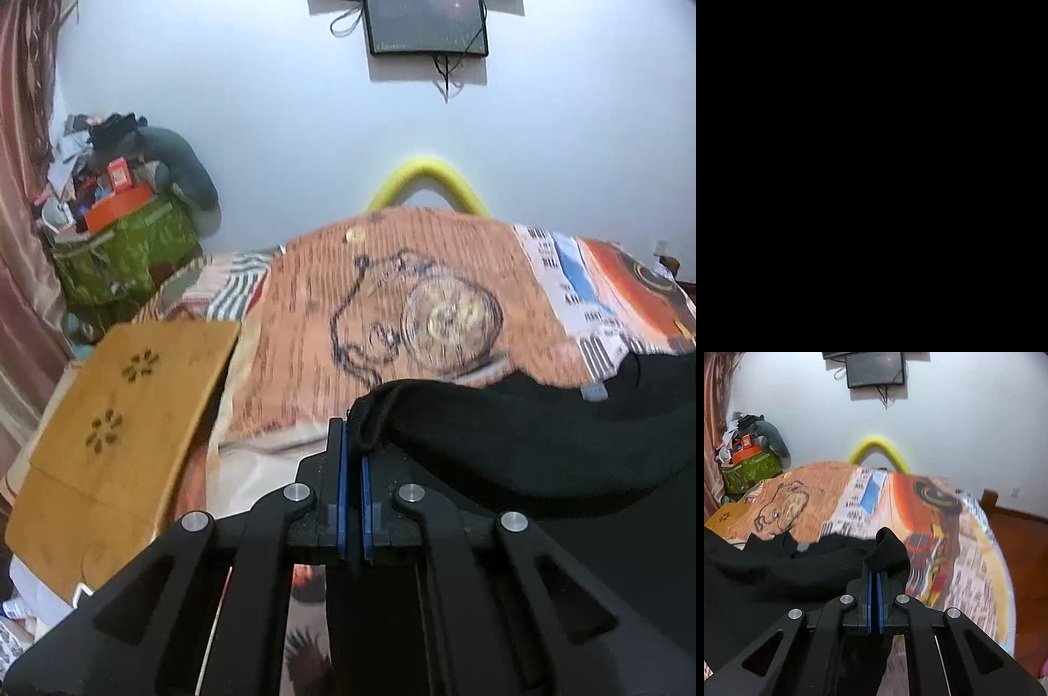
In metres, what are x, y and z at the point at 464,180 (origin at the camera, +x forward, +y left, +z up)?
(1.087, -0.446, 0.641)

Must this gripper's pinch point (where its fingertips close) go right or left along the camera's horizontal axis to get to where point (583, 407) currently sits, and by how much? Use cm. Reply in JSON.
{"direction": "right", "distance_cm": 21.5}

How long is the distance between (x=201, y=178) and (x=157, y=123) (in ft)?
1.245

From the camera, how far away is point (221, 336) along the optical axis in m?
0.515

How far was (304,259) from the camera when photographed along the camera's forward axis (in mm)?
499

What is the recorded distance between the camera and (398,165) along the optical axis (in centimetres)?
109.0

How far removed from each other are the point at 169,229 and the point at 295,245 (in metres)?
0.912

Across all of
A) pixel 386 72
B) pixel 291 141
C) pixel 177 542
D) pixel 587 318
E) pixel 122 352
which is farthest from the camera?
pixel 291 141

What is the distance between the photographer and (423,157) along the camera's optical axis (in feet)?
3.458

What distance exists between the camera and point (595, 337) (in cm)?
31.6

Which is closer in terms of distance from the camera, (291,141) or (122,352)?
(122,352)

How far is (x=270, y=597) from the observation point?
4.5cm

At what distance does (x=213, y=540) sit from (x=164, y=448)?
37.2 centimetres

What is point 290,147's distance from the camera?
1.078m

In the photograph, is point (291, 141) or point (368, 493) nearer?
point (368, 493)

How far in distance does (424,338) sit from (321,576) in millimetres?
297

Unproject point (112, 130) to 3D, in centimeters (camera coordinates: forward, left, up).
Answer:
(78.9, 88.9, 81.4)

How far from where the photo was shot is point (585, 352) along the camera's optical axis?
31.2cm

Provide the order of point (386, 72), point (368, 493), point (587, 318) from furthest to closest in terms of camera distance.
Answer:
point (386, 72)
point (587, 318)
point (368, 493)

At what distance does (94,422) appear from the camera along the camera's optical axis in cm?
39.5

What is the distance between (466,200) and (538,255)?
797 millimetres

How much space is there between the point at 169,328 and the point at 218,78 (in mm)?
1061

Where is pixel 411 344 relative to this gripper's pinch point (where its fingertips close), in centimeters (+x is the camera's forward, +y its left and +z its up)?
(28.0, -7.8, 3.8)

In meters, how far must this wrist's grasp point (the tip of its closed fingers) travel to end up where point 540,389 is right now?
0.249

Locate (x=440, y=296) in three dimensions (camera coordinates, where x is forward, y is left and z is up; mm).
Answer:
(419, -121, 68)

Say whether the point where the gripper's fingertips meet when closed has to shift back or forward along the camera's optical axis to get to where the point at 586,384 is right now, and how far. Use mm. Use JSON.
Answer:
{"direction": "forward", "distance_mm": 148}

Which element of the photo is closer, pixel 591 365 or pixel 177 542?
pixel 177 542
